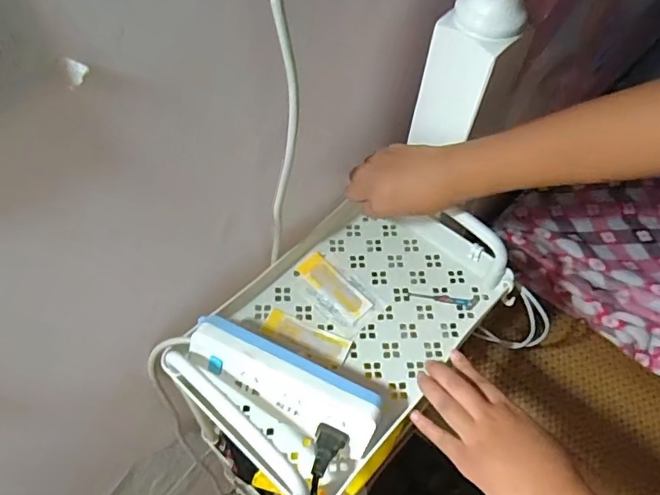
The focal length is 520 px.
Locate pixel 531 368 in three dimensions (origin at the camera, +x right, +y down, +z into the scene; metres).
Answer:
(0.284, 0.171, 0.729)

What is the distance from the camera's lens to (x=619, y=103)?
347 mm

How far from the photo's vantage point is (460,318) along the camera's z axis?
0.54 metres

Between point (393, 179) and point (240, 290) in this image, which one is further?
point (240, 290)

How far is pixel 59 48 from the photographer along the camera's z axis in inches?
9.98

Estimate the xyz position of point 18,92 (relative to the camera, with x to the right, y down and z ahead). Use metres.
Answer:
(-0.148, -0.074, 0.246)

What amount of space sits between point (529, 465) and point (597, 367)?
417 millimetres

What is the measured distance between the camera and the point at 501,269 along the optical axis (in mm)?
533

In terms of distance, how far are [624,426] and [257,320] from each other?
51.9cm

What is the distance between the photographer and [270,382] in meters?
0.44

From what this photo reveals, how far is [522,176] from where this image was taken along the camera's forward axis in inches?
15.88

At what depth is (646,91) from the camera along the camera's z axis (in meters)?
0.34

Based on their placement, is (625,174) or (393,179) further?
(393,179)

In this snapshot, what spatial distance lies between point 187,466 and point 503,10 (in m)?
0.70

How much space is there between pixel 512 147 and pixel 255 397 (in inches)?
11.73

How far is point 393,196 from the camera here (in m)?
0.47

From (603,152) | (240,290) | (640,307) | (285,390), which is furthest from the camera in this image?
(640,307)

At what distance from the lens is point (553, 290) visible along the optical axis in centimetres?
74.4

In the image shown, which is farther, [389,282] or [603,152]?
[389,282]

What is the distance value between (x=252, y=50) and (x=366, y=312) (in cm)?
28.4

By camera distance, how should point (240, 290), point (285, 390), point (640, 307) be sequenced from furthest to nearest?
point (640, 307), point (240, 290), point (285, 390)

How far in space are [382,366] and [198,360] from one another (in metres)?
0.18

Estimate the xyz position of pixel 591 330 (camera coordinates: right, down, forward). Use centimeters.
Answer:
(37.9, 12.1, 75.0)
